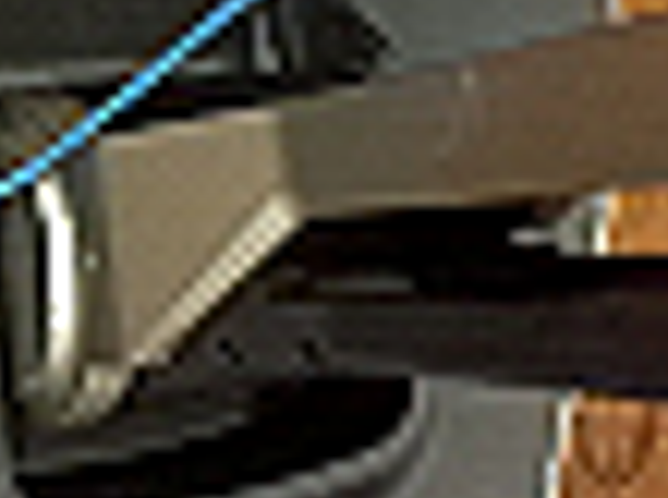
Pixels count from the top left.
<question>Based on this photo, what's the distance between pixel (236, 419) and pixel (358, 431) (cm)? No need to be exact. Digits only.</question>
<answer>6</answer>
<question>How much deeper does pixel (236, 419) sit in the image than pixel (236, 297) (cm)? No need to be exact. Digits only.</question>
<answer>19</answer>
<question>Tell me the distance from the camera to pixel (103, 370). (in cm) No need to be exact. Digits only.</question>
<answer>36</answer>
<question>Camera-to-pixel (273, 78) range (cm)? No need to be exact. Digits only.</question>
<answer>43</answer>
<question>From the camera's point of view, is pixel (358, 431) more than 30 cm away? Answer yes or no.</question>
<answer>Yes.</answer>
<question>Checking: how far is pixel (103, 297) from my camera right now (cm)? No need to be exact. Digits only.</question>
<answer>35</answer>
<question>What is the depth value of pixel (273, 6) (cm)? No need to be exact. Digits only.</question>
<answer>53</answer>
